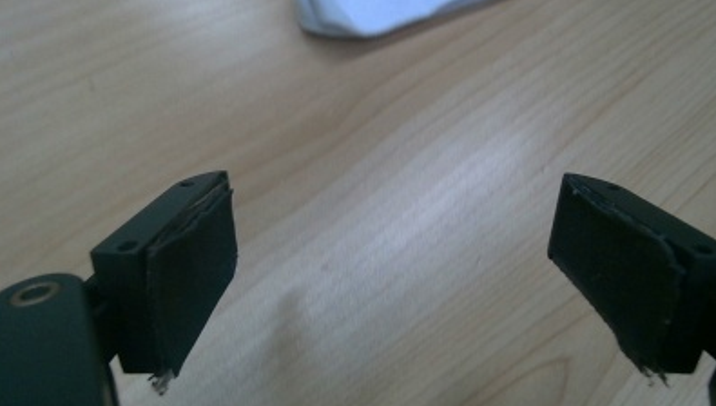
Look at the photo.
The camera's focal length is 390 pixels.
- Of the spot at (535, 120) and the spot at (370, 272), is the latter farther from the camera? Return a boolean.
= False
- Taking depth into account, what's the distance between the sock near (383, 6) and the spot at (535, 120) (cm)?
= 9.2
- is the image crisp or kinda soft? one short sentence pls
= It's a bit soft and grainy, with fine detail blurred.
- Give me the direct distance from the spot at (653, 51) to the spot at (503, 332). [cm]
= 16.5
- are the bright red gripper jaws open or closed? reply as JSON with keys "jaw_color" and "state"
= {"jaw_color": "black or very dark, not bright red", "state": "open"}
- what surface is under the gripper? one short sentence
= It's a light brown surface with visible wood grain.
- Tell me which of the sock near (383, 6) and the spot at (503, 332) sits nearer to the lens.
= spot at (503, 332)
